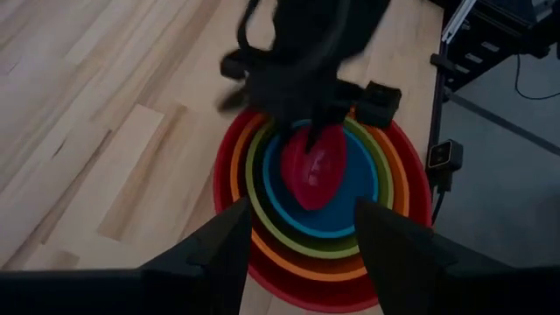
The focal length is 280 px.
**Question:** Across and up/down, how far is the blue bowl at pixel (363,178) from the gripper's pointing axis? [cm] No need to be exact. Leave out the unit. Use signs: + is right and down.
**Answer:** [+10, +9]

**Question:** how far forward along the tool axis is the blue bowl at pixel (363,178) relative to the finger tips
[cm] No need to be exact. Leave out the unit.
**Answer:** 24

